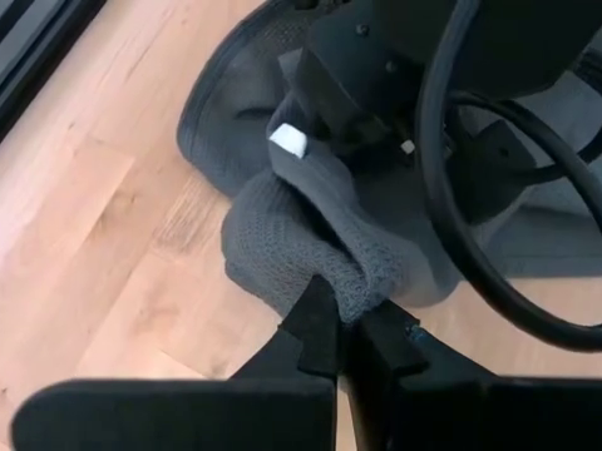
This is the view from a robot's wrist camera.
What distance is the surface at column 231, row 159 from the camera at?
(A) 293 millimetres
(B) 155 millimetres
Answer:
(A)
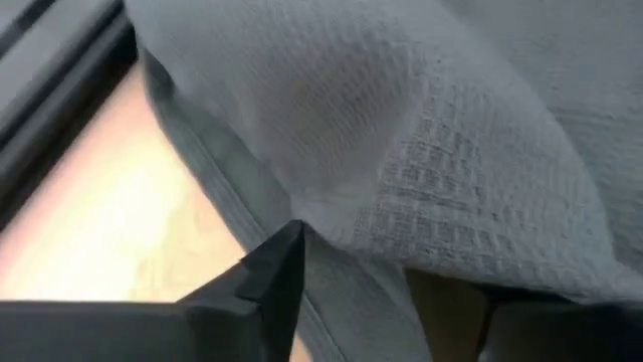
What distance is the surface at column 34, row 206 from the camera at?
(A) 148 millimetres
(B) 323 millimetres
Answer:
(A)
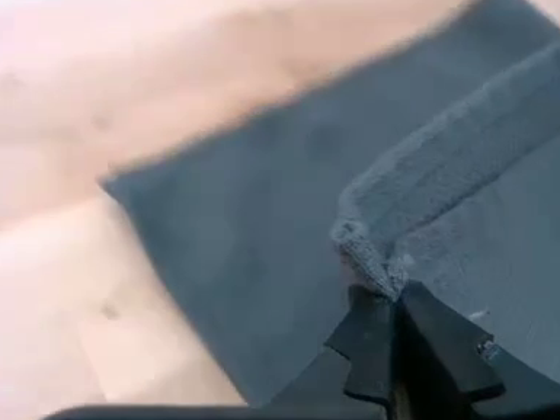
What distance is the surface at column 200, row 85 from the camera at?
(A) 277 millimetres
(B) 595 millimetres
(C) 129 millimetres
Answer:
(A)
